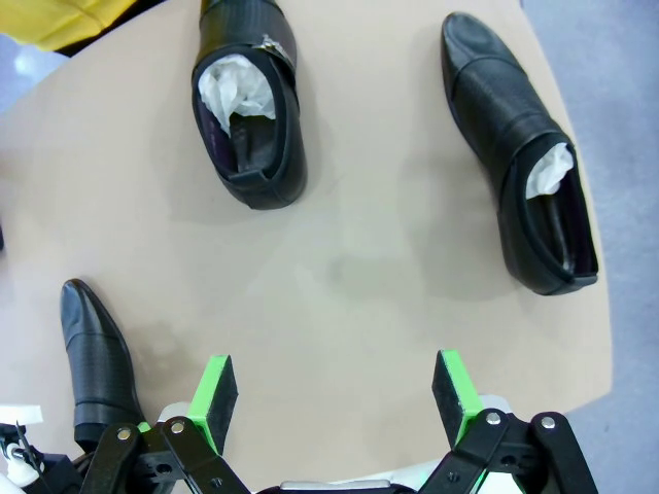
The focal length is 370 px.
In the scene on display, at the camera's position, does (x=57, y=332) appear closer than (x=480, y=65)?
No

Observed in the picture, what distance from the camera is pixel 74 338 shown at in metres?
0.337

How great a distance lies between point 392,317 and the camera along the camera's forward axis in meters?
0.350

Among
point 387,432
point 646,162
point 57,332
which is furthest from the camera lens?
point 646,162

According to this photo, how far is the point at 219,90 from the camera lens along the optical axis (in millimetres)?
277

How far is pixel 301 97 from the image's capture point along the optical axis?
1.109ft

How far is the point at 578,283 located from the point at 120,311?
0.447m

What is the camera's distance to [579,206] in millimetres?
254

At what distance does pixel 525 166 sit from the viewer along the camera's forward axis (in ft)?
0.783

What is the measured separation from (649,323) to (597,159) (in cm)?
74.5

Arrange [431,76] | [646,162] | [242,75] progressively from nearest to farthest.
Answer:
[242,75] → [431,76] → [646,162]

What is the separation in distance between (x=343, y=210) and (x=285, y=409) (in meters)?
0.212

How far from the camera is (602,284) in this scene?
1.071ft

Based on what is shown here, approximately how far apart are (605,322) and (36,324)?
0.708m

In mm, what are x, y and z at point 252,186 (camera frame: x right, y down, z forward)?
(-55, -48, 260)

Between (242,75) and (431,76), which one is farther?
(431,76)

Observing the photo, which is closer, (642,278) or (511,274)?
(511,274)

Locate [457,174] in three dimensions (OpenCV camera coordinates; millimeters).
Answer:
(120, -75, 332)

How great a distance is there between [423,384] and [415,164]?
8.50 inches

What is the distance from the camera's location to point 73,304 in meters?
0.344

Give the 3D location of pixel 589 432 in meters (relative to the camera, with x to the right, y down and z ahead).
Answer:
(1.136, 0.782, 1.221)

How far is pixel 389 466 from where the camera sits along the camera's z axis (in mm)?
366

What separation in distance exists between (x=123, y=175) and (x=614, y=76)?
1717 millimetres
